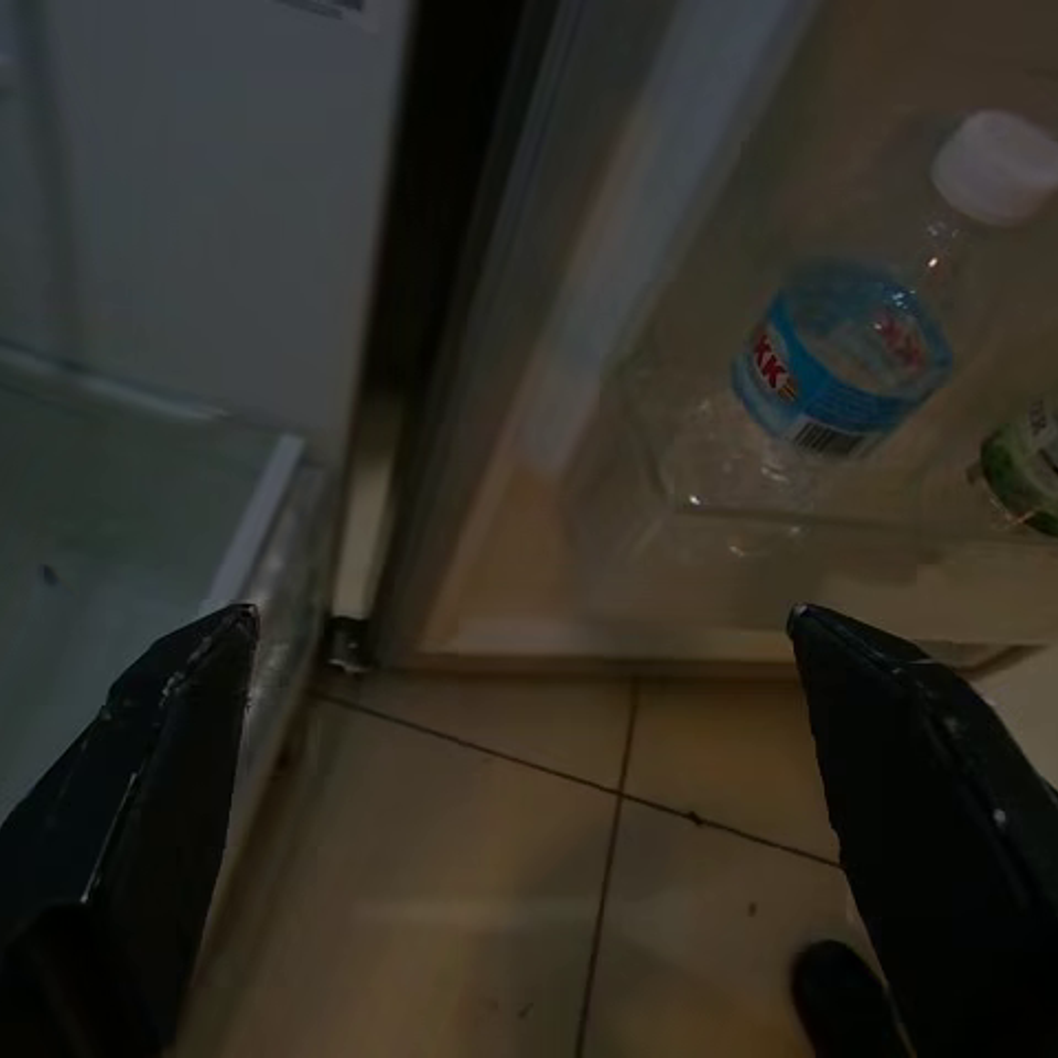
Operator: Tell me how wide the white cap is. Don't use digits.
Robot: three centimetres
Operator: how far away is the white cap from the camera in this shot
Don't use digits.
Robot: twenty-one centimetres
